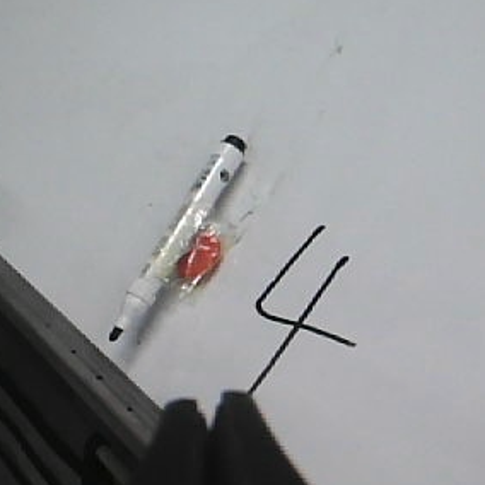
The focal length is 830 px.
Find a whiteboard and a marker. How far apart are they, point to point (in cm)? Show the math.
Whiteboard: at (473, 52), depth ≈ 41.9 cm
Marker: at (224, 164), depth ≈ 47.5 cm
Difference in the image plane ≈ 13.4 cm
Depth difference = 47.5 - 41.9 = 5.6 cm
Distance = √(difference in the image plane² + depth difference²) = √(13.4² + 5.6²) = 14.5 cm
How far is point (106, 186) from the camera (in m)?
0.540
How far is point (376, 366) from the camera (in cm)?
36.4
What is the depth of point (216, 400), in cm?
40.2
